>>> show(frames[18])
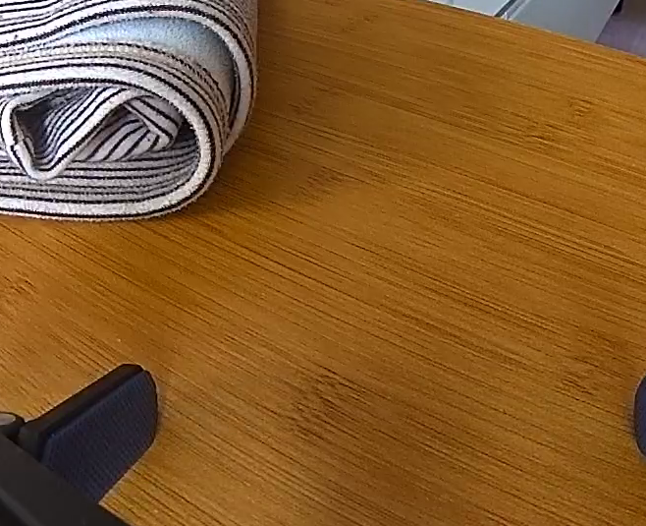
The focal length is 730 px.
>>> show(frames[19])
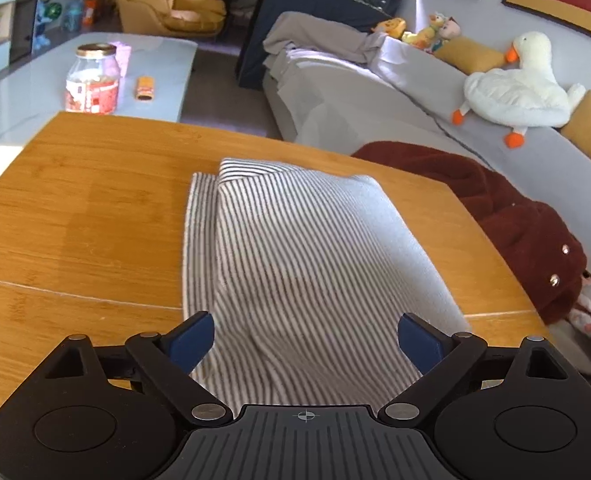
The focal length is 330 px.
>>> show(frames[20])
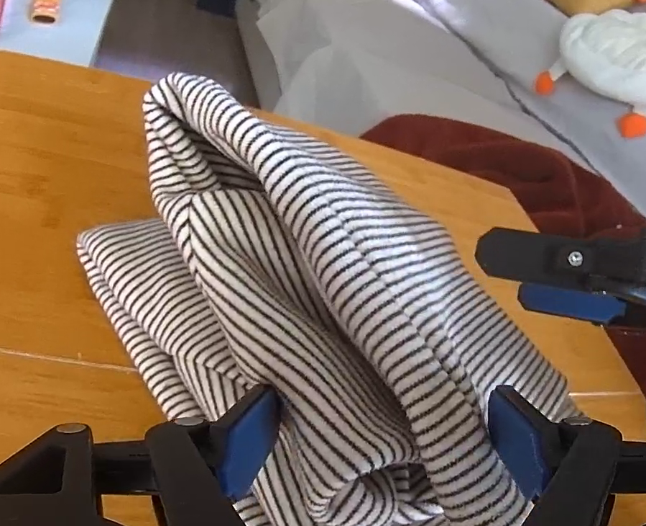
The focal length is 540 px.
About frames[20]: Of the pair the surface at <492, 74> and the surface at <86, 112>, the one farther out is the surface at <492, 74>.
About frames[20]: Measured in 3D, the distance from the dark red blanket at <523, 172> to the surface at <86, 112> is 0.546 m.
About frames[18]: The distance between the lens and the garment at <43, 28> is 0.186 m.
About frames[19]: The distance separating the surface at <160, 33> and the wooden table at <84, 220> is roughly 2.052 m.
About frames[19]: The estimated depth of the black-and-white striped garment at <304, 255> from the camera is 0.212 m.
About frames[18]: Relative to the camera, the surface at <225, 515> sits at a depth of 0.143 m.
